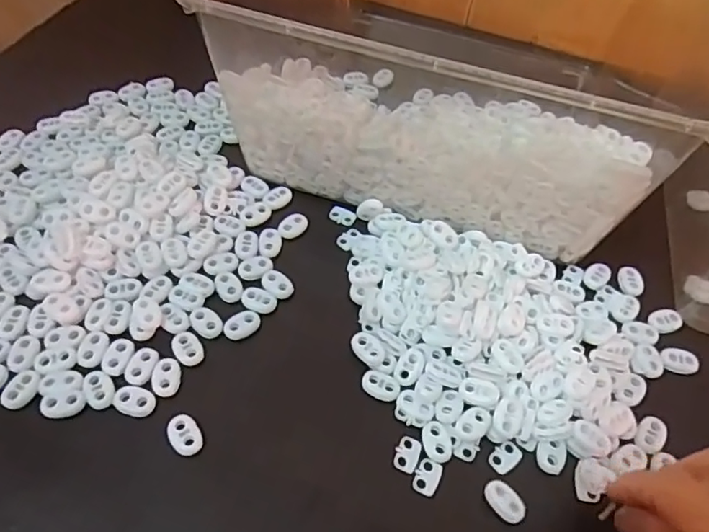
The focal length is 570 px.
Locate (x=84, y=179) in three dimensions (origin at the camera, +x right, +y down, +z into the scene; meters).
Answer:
(-0.187, -0.060, 0.393)

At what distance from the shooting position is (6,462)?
291 mm

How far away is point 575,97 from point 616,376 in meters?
0.169

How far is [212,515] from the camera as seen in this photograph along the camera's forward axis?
0.943 feet

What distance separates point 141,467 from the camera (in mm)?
294

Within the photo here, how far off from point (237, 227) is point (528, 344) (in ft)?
0.675

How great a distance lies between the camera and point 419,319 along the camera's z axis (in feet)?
1.140

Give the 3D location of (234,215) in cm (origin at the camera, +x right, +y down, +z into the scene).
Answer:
(-8.4, -3.5, 39.5)

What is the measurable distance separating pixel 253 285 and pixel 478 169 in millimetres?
158

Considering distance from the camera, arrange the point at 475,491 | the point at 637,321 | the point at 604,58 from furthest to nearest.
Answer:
1. the point at 604,58
2. the point at 637,321
3. the point at 475,491

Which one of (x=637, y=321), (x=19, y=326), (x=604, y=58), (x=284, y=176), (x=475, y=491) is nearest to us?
(x=475, y=491)

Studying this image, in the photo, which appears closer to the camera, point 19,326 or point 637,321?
point 19,326

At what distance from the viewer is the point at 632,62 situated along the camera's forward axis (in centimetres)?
51.3

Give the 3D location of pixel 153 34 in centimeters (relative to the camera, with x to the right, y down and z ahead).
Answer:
(-23.1, -26.6, 65.4)

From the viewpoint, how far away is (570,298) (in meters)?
0.375

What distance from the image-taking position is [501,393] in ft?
1.056

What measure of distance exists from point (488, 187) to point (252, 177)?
0.174m

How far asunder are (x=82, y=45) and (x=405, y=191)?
1.344ft

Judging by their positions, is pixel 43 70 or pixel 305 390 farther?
pixel 43 70

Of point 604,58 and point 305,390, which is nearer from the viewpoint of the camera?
point 305,390

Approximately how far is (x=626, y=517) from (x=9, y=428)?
0.318 metres

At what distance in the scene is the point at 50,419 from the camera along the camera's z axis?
0.305 meters

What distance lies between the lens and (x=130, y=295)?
35.0 centimetres
